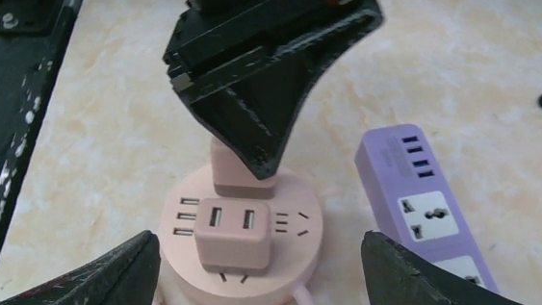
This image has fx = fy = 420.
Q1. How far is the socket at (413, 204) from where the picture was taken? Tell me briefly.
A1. About 28.9 cm from the camera.

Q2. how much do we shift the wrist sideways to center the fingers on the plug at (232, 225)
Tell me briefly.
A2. Estimate: 1.8 cm left.

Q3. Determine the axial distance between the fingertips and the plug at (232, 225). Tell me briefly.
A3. Estimated 4.7 cm.

